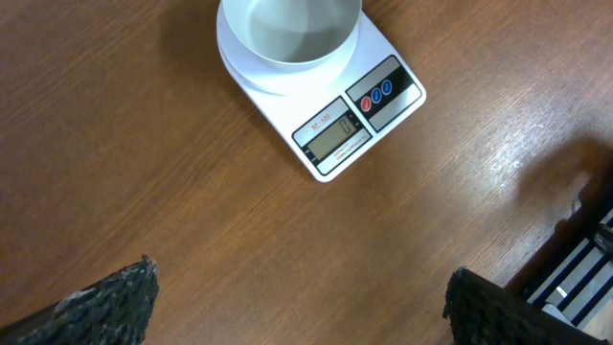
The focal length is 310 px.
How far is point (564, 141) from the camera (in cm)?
35.3
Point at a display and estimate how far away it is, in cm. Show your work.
Pixel: (341, 129)
Edges: (313, 152), (350, 123)
Span in the image = √((350 - 313)² + (152 - 123)²) = 47 px
Real span ≈ 4.9 cm
Depth = focal length · real span / span in the image = 310 · 4.9 / 47 = 32.3 cm
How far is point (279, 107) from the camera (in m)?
0.317
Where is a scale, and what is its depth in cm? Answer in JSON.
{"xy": [332, 105], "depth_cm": 32.2}
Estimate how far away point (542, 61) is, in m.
0.361
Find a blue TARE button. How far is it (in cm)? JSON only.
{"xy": [386, 86], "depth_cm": 32.9}
